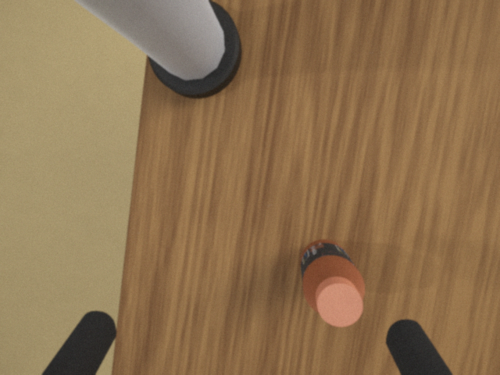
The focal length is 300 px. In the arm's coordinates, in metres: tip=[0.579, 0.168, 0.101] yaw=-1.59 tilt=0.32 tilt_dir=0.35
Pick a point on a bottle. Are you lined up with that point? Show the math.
Bottle: at (332, 283)
Spot straight below the gripper: (275, 229)
Gap right in the image ≈ 0.043 m
Gap up in the image ≈ -0.017 m
Image right, in the arm's axes = (cos(yaw), sin(yaw)) = (cos(-1.59), sin(-1.59)) = (-0.019, -1.000)
Image up, in the arm's axes = (-sin(yaw), cos(yaw)) = (1.000, -0.019)
Move = gap right × image right + gap up × image up = 0.043 × (-0.019, -1.000) + (-0.017) × (1.000, -0.019) = (-0.018, -0.043) m
Goal = tip + move = (0.579, 0.168) + (-0.018, -0.043) = (0.561, 0.125) m
Distance to move = √((-0.018)² + (-0.043)²) = 0.047 m
Lined up (within 0.02 m)? 0.047 ≥ 0.02, so no
